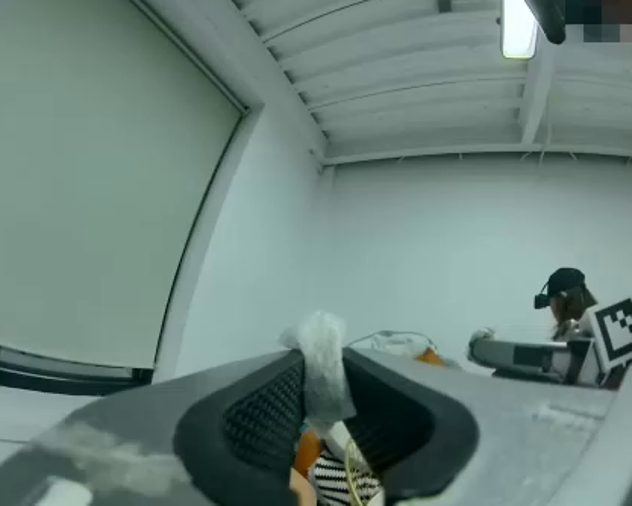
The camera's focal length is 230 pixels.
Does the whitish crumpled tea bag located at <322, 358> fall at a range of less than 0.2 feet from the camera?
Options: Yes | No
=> No
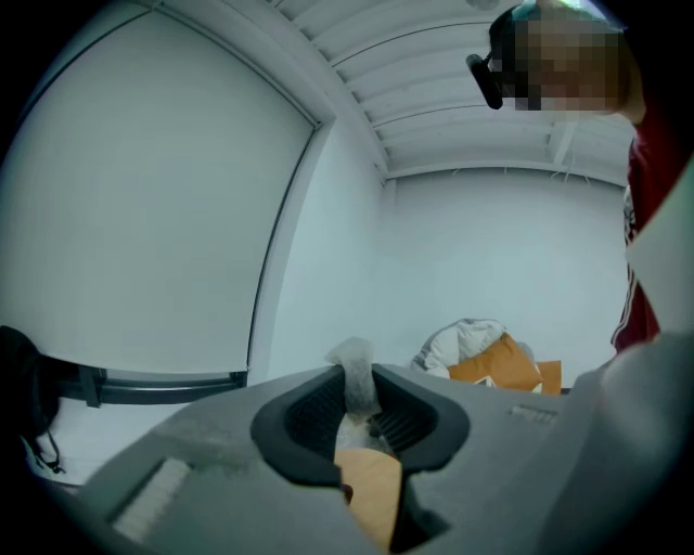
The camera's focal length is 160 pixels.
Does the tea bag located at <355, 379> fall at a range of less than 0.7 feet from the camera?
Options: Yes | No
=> Yes
